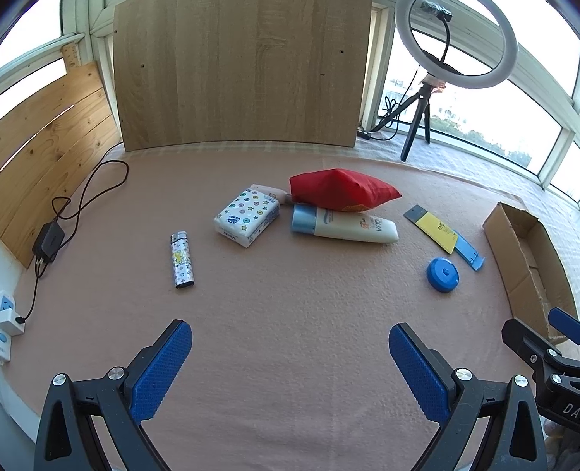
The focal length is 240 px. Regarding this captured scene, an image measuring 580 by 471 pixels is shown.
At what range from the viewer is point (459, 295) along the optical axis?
257 mm

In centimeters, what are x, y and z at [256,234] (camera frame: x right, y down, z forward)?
(-4.1, -0.1, 29.7)

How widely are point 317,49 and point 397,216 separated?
0.34 meters

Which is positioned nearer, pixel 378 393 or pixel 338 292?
pixel 378 393

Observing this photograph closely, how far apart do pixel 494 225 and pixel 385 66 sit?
420mm

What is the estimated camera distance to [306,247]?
29.9 cm

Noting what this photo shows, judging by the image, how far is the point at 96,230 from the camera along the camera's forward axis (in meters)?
0.30

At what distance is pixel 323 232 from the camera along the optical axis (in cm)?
29.5

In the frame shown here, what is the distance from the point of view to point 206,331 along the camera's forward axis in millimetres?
223

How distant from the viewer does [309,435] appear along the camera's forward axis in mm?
159

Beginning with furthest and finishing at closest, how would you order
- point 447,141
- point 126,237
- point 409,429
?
point 447,141
point 126,237
point 409,429

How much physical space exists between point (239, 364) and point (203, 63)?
1.685 feet

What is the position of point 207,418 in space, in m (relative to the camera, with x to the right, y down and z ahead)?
(-0.078, 0.169, 0.164)

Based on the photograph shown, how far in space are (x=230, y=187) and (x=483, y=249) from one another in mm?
445

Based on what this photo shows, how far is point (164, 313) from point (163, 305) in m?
0.01

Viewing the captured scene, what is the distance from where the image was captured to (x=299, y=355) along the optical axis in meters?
0.21

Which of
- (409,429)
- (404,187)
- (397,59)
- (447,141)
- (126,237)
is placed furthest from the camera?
(447,141)

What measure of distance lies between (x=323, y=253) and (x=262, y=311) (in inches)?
4.13

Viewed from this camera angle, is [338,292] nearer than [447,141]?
Yes

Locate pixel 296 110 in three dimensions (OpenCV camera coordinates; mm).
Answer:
(12, -254, 437)

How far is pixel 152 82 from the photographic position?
1.227ft

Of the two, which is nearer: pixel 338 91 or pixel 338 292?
pixel 338 292

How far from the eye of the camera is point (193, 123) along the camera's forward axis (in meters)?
0.45
